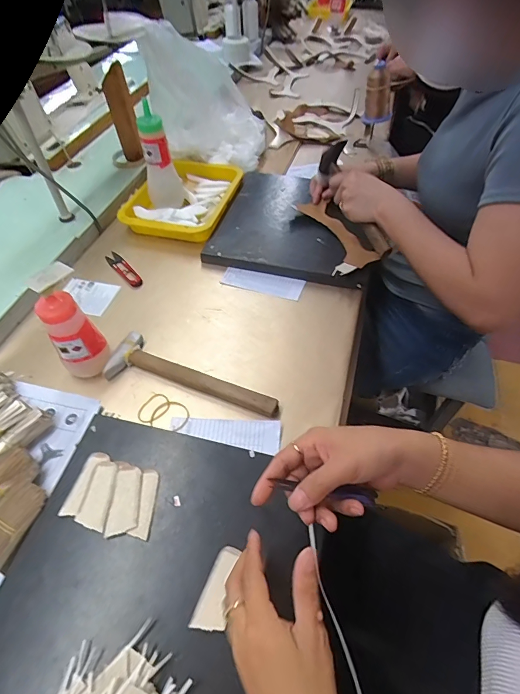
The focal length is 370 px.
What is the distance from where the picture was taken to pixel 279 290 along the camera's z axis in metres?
0.645

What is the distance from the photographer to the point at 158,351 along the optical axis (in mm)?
561

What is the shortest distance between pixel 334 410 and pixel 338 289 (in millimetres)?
226

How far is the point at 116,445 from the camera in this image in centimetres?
44.9

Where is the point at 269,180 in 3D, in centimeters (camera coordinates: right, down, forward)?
(2.0, -36.6, 82.3)

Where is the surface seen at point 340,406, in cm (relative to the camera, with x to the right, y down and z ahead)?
(11.1, 8.2, 51.7)

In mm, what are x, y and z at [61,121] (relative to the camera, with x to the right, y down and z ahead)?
(-588, -670, 1108)

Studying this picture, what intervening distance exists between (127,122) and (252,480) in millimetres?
790

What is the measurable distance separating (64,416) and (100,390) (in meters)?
0.056

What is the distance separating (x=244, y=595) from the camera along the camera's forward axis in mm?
294

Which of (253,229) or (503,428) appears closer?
(253,229)

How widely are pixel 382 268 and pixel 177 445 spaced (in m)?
0.500

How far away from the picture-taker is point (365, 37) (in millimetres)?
1416

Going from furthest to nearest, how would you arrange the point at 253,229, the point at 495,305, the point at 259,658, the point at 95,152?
the point at 95,152 → the point at 253,229 → the point at 495,305 → the point at 259,658

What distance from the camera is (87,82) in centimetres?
104.2

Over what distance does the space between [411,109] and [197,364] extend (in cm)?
117.1

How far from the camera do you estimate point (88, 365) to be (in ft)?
1.778

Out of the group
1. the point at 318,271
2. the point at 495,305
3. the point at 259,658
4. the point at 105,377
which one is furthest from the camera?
the point at 318,271

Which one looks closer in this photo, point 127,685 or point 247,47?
point 127,685

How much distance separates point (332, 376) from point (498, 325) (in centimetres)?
22.2

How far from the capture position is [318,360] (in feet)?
1.832

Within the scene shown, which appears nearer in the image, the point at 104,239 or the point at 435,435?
the point at 435,435

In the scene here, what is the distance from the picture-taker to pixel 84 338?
491mm
